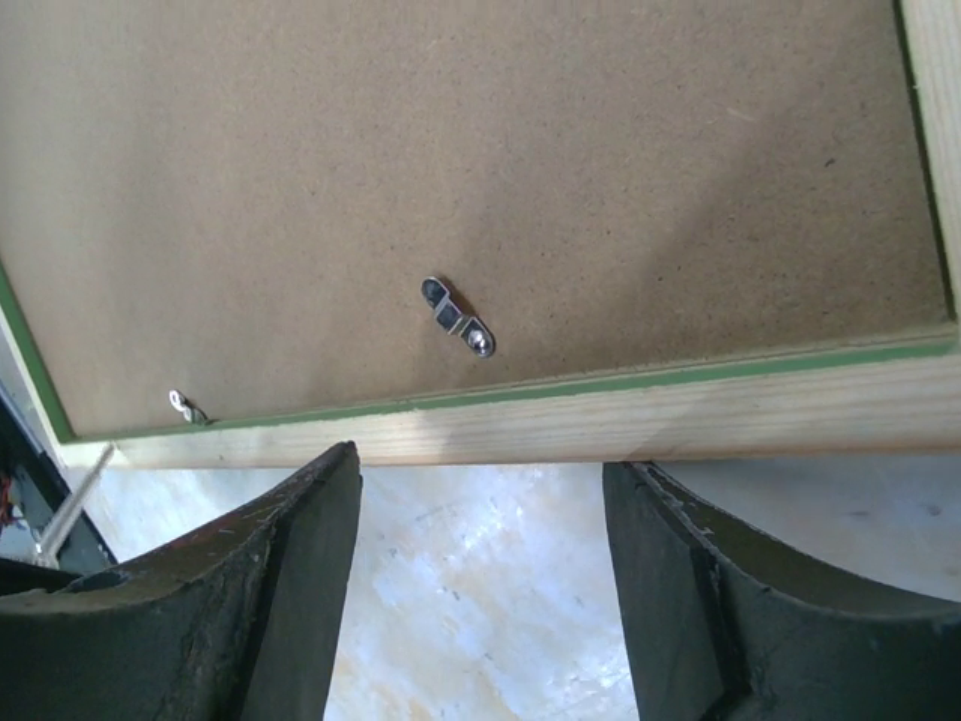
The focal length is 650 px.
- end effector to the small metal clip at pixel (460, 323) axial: 3.1 centimetres
